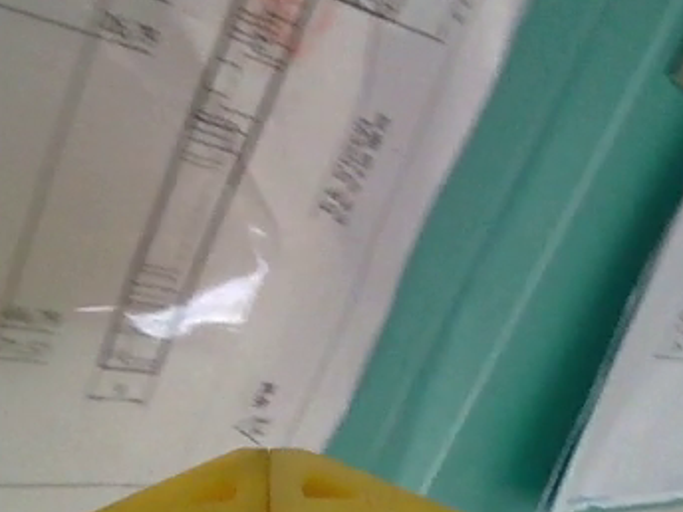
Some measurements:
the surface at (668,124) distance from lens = 157 millimetres
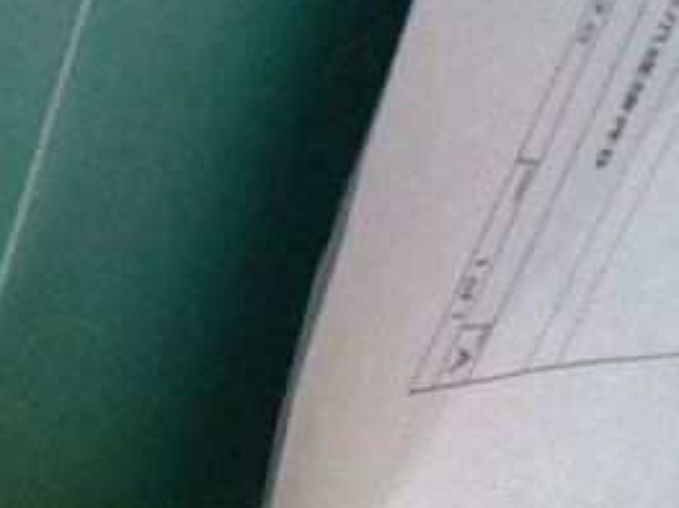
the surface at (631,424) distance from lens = 169 millimetres
